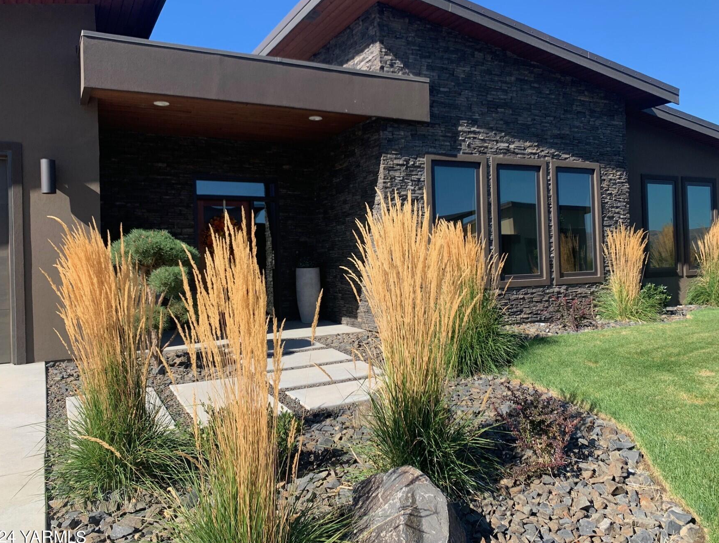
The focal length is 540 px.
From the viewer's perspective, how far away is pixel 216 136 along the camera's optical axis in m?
7.79

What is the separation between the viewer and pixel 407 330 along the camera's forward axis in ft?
8.71

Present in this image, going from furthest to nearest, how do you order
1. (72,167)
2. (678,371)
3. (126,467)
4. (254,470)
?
(72,167)
(678,371)
(126,467)
(254,470)

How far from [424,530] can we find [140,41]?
5.43m

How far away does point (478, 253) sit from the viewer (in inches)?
202

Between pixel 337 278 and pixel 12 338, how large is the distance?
4083 millimetres

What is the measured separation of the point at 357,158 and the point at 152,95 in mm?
2804

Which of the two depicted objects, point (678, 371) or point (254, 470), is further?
point (678, 371)

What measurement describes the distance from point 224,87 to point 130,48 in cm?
99

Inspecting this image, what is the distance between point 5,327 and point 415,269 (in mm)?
5053

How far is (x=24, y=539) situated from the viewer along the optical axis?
7.52 ft

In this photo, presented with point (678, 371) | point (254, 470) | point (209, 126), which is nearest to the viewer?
point (254, 470)

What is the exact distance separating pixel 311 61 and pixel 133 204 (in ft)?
12.9

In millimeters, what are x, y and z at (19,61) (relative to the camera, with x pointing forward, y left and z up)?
(5619, 3530, 2181)

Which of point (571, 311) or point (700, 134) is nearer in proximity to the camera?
point (571, 311)

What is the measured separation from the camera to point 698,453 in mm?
3190

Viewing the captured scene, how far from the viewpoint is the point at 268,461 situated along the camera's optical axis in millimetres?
1925

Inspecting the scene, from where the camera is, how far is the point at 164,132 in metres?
7.44

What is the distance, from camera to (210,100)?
5.95 metres

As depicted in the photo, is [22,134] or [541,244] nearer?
[22,134]

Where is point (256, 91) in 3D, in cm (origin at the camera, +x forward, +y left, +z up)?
(611, 116, 203)

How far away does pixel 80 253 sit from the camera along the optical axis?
98.1 inches

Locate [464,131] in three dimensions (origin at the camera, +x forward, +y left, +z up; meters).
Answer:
(7.59, -1.48, 1.97)
